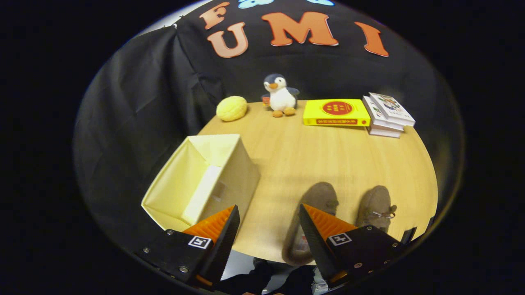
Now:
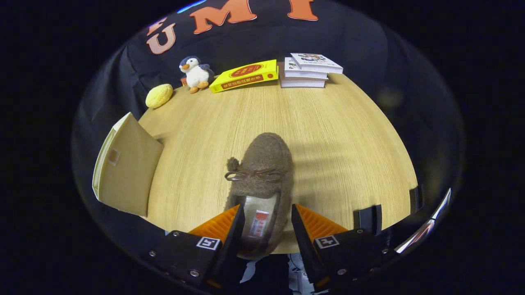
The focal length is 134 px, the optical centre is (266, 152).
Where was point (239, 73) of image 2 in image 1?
[332, 110]
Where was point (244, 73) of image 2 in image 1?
[338, 112]
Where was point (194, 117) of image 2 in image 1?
[293, 150]
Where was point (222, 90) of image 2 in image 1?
[315, 124]
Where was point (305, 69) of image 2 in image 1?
[391, 120]
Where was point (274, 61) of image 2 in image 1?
[360, 102]
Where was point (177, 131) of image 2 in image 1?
[275, 161]
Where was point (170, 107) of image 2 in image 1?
[250, 126]
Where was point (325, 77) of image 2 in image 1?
[401, 128]
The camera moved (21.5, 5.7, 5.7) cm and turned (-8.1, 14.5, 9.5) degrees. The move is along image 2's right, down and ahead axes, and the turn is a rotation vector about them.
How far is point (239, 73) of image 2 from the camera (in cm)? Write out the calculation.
Same point in image 1: (332, 110)
Lens distortion: too large to triangulate
Depth by eye: about 43.5 cm
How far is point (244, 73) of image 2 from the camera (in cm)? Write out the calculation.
Same point in image 1: (338, 112)
Lens distortion: too large to triangulate
Depth by eye: about 42.1 cm
